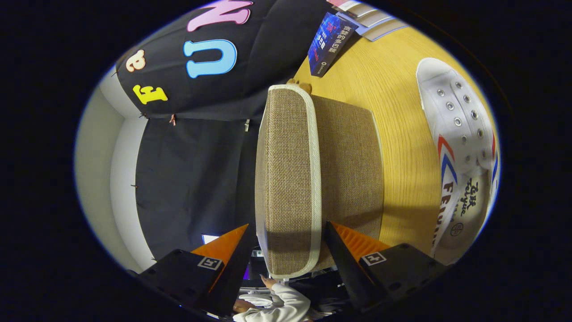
[INFO] depth reading for the surface at column 318, row 201: 14 cm
[INFO] the surface at column 393, row 167 depth from viewpoint: 18 cm
[INFO] direct distance the surface at column 393, row 159–the surface at column 183, row 180: 124 cm
[INFO] the surface at column 183, row 180 observed depth: 93 cm
[INFO] depth reading for the surface at column 212, row 218: 93 cm
[INFO] the surface at column 393, row 167 distance from the surface at column 286, row 144: 17 cm
[INFO] estimated depth of the surface at column 271, row 259: 12 cm
[INFO] the surface at column 393, row 159 depth: 18 cm
